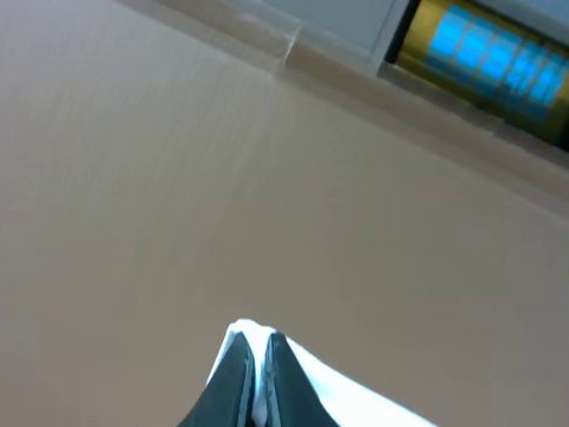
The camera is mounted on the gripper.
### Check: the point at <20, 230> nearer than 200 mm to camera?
No.

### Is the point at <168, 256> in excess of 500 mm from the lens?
No.

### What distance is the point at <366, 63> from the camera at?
Around 317 mm.

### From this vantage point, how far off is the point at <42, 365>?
Around 312 mm.

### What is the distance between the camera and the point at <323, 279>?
Around 326 mm.

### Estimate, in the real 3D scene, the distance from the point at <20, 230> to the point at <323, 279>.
Around 256 mm.

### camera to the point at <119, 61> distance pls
Around 311 mm.

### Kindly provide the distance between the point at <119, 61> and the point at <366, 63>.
Around 204 mm.

